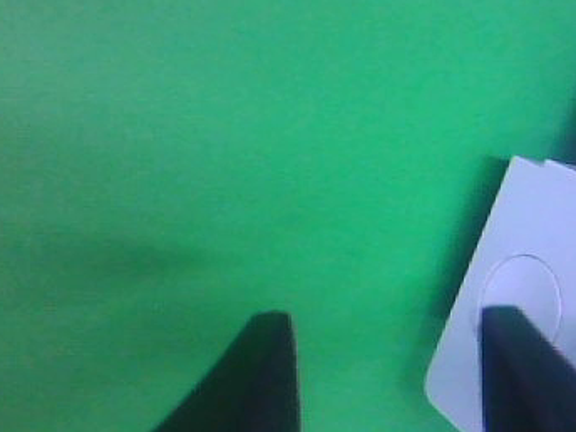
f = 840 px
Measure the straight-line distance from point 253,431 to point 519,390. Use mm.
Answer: 30
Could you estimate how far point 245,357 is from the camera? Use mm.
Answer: 103
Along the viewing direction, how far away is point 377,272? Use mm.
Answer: 286
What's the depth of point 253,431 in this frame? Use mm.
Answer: 87
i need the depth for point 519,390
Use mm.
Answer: 93
